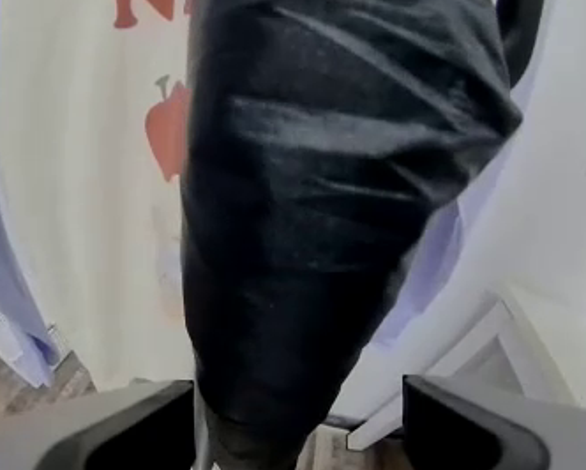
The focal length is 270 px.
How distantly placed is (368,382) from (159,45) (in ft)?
2.417

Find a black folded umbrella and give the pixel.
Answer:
(334, 144)

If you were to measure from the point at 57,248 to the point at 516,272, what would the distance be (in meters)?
0.678

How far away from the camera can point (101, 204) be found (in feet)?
0.570

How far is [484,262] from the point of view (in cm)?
42.6

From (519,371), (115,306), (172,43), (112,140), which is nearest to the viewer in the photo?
(172,43)

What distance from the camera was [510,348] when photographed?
0.356m

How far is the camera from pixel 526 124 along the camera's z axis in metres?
0.325

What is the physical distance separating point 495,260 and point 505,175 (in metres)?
0.157

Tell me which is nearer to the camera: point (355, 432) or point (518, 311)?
point (518, 311)

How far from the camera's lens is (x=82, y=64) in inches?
4.78

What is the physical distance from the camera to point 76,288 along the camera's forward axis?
20.7 cm

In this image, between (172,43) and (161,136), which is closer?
(172,43)

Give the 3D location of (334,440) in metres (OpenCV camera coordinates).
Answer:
(0.136, 0.688, 0.747)

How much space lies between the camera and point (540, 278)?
0.421 m

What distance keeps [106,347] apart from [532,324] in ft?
2.004

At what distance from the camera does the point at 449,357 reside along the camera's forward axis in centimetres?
49.3

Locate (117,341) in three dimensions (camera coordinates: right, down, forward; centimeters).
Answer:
(-19.2, 11.5, 24.8)
